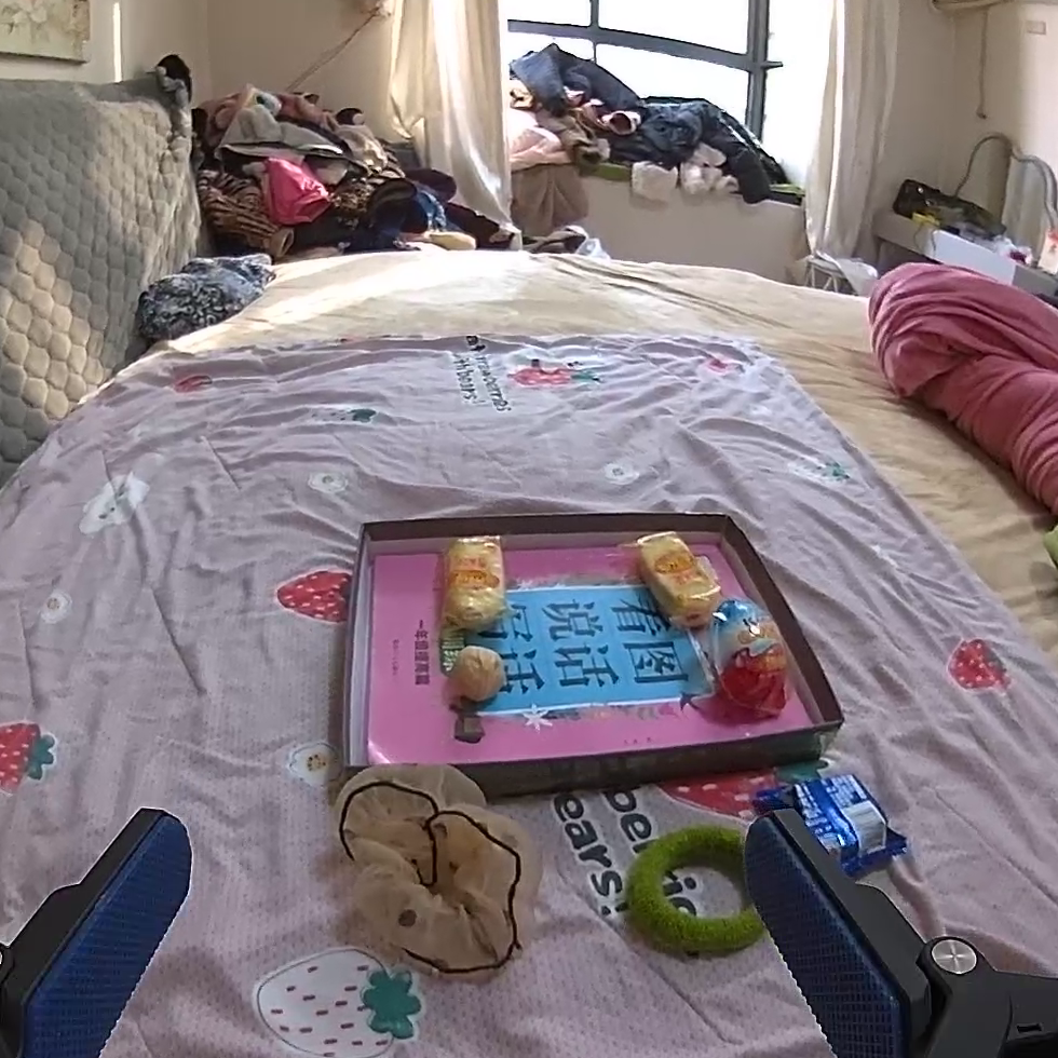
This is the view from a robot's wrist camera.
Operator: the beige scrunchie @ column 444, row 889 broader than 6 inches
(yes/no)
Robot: No.
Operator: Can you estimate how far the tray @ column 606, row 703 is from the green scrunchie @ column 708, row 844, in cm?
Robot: I get 12.2 centimeters.
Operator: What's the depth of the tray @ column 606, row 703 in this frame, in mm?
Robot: Depth: 418 millimeters.
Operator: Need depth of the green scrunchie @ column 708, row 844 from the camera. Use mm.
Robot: The camera is 323 millimeters from the green scrunchie @ column 708, row 844.
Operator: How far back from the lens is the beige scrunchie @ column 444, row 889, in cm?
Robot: Maybe 30.2 centimeters.
